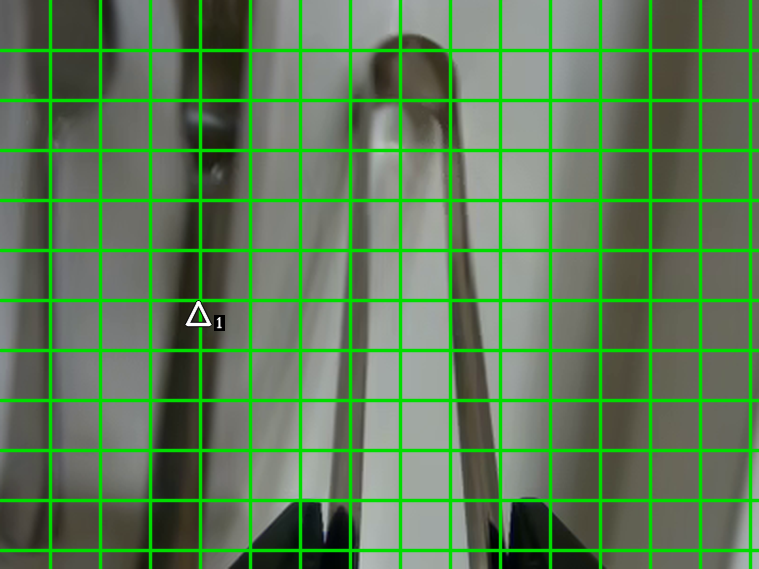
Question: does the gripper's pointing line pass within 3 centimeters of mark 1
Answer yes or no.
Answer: No.

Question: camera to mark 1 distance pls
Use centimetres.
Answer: 17

